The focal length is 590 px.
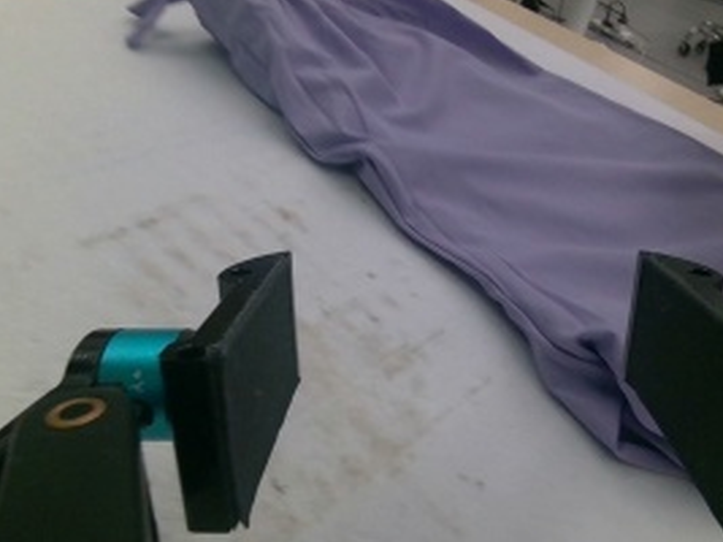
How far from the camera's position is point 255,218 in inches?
8.88

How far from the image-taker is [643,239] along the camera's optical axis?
25.3 cm

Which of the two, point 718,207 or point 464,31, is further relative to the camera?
point 464,31

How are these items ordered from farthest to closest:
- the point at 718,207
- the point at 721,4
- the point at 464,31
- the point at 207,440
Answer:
the point at 721,4 → the point at 464,31 → the point at 718,207 → the point at 207,440

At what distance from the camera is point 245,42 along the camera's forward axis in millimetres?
283

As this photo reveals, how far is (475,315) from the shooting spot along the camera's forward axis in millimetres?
205

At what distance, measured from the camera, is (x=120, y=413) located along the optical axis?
68 millimetres

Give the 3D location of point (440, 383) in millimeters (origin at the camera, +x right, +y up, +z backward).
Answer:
(24, -35, -179)

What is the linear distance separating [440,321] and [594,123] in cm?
18.6

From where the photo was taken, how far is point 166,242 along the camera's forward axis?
0.207 metres

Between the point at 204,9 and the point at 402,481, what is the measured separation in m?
0.251

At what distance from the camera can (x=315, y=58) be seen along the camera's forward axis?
27.6cm

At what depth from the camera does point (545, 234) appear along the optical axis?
0.786 feet

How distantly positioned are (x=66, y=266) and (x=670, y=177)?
27.1 cm

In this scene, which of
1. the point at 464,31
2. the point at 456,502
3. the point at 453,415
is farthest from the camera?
the point at 464,31

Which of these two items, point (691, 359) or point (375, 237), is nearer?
point (691, 359)

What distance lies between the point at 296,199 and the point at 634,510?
162 millimetres

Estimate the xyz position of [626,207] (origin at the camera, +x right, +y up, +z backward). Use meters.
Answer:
(0.125, 0.030, -0.268)

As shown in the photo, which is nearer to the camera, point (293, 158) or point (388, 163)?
point (388, 163)

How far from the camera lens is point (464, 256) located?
216 mm

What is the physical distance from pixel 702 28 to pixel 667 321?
3.552 meters

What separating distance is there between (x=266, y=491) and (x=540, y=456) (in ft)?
0.254

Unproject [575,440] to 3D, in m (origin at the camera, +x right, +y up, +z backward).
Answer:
(0.065, -0.051, -0.171)
